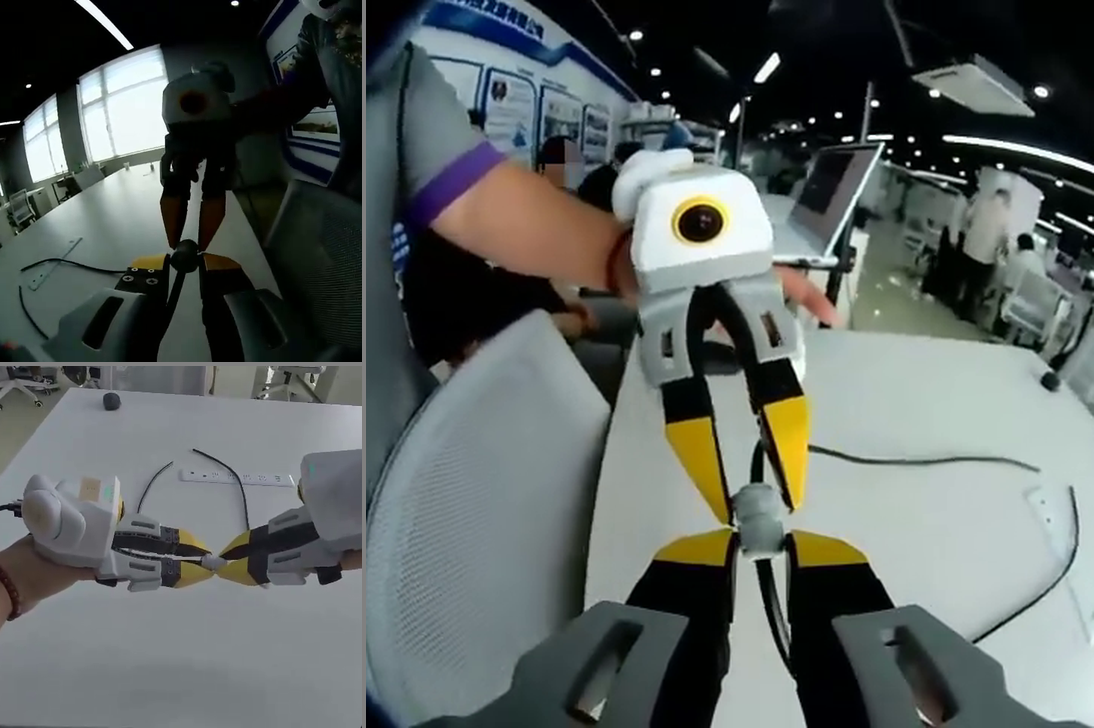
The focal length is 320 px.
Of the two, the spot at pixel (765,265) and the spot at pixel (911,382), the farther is the spot at pixel (911,382).
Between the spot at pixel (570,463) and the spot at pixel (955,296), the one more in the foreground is the spot at pixel (570,463).
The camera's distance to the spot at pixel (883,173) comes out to 152.0 inches.
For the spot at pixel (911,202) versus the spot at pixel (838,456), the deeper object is the spot at pixel (911,202).
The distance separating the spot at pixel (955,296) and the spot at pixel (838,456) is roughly 136.2 inches.
